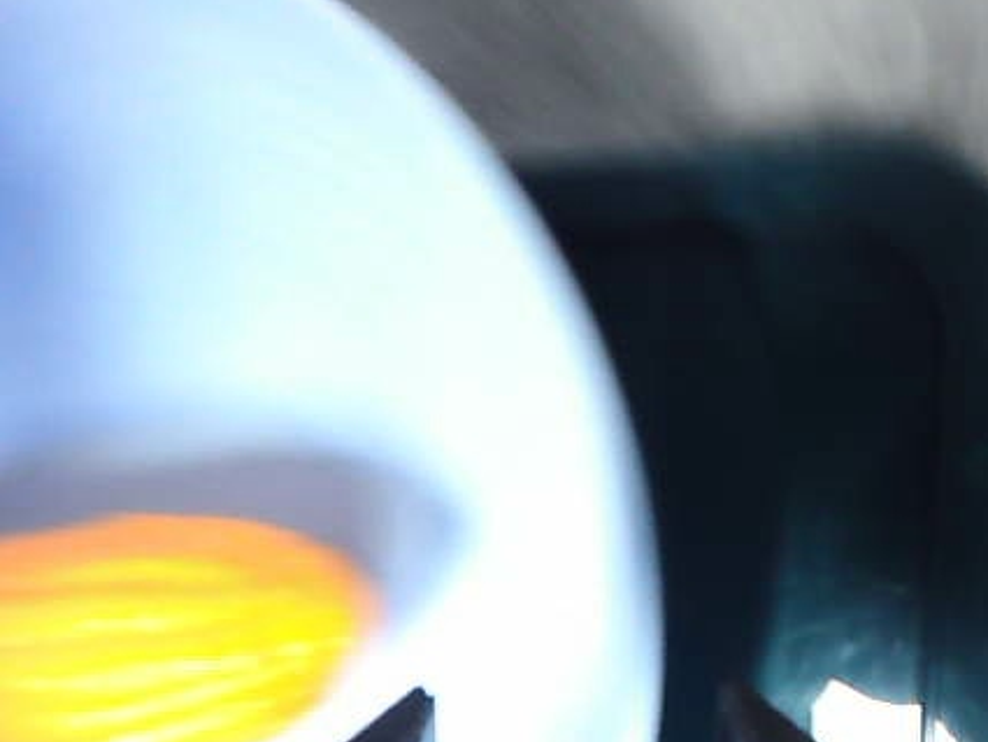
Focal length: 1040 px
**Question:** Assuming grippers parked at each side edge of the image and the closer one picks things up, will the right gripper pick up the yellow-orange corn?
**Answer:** no

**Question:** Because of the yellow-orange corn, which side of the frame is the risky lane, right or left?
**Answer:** left

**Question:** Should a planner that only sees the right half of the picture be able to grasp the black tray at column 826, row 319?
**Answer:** yes

